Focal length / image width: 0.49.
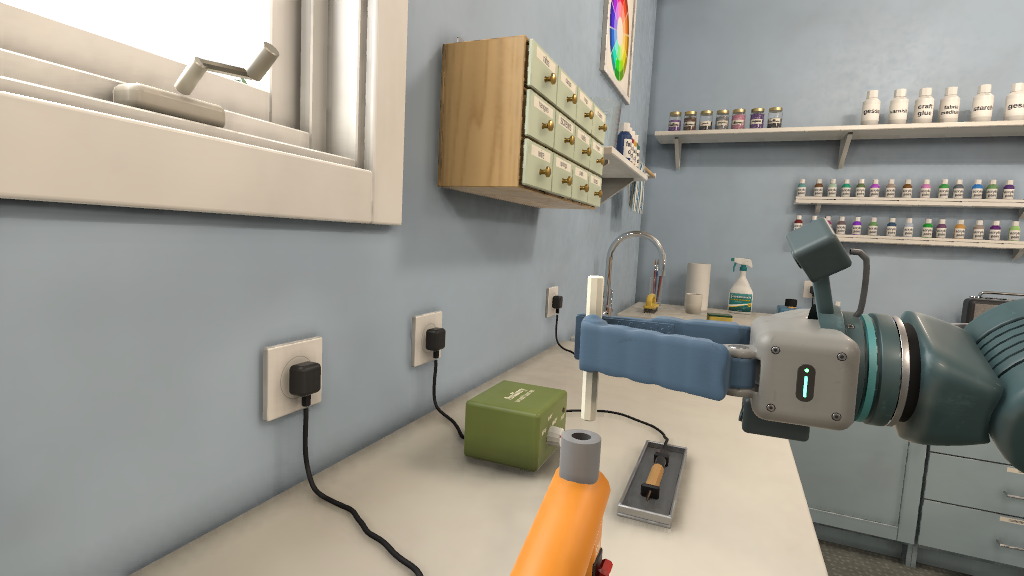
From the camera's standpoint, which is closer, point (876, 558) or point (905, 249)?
point (876, 558)

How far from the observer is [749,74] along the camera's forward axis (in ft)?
8.36

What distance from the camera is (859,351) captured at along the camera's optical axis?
0.26 metres

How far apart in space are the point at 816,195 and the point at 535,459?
2332 millimetres

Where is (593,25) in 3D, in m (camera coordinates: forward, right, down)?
(1.656, 0.259, -0.836)

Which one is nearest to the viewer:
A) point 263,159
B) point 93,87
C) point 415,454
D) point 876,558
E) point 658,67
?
point 93,87

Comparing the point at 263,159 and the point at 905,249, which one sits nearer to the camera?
the point at 263,159

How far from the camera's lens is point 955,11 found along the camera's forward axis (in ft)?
7.30

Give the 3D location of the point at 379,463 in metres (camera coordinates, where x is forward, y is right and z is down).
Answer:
(0.699, -0.178, 0.236)

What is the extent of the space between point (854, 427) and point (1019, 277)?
1.03 meters

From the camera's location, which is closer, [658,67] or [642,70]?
[642,70]

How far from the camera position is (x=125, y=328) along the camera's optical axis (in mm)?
440

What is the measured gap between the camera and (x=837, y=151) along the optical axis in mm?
2428

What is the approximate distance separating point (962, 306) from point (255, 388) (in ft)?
9.32

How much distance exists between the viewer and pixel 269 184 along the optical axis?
0.54 m

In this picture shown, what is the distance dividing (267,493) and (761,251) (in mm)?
2534

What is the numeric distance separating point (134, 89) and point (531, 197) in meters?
0.67

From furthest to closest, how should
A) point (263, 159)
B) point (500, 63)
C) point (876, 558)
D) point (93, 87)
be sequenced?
1. point (876, 558)
2. point (500, 63)
3. point (263, 159)
4. point (93, 87)

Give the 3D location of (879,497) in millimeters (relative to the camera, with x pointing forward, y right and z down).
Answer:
(1992, 1408, 802)

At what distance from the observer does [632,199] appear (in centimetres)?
212.2

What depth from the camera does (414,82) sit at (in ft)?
2.60

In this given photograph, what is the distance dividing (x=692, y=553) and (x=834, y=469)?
1.91 m

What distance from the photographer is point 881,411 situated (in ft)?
0.91
